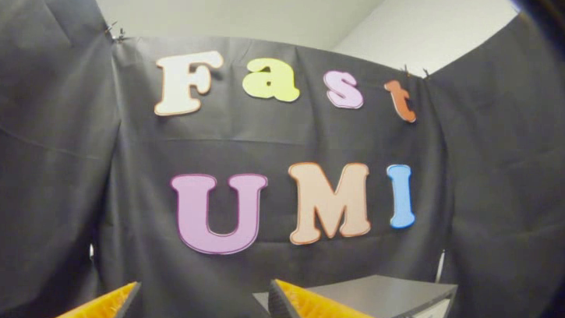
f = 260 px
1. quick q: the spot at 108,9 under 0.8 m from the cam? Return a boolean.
False
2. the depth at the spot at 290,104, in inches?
34.1 in.
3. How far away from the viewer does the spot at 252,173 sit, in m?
0.724 m.
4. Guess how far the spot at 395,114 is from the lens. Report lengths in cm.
107.1 cm.
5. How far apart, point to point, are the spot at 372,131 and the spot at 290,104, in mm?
354 mm.
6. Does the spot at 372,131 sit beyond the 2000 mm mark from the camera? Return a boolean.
False
